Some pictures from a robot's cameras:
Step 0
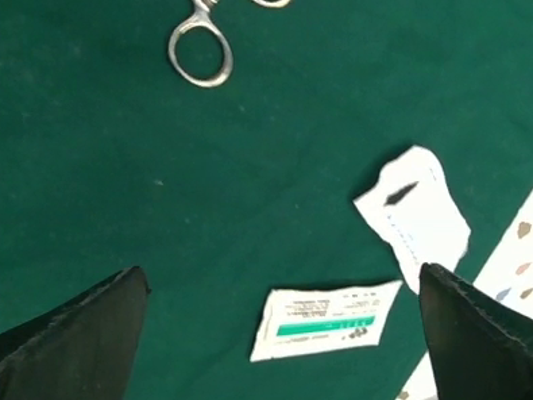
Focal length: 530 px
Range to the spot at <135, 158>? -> 8.8 inches
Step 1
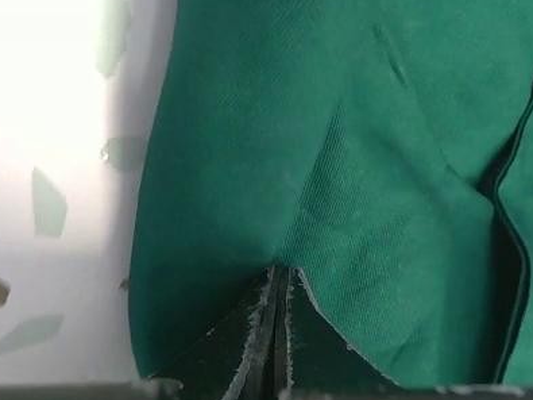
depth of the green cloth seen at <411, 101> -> 6.2 inches
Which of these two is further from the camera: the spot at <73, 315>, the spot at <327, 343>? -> the spot at <73, 315>
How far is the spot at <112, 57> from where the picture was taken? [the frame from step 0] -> 8.0 inches
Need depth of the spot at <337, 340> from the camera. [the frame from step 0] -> 12.7 inches
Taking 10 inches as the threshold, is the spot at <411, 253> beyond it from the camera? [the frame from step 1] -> no
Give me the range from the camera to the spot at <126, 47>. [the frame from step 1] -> 3.9 inches
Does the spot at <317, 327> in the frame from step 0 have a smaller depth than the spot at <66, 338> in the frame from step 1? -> no
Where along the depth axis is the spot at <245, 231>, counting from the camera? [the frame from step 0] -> 10.3 inches
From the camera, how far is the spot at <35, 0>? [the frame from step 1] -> 3.5 inches
